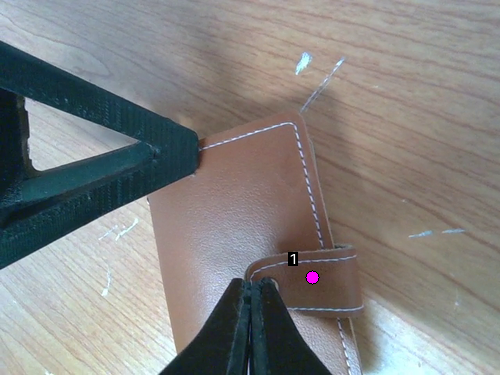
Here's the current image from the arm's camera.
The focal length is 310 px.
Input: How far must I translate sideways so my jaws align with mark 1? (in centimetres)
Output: Right: 1.8 cm
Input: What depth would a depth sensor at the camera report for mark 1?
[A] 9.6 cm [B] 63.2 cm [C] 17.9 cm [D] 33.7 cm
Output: [A] 9.6 cm
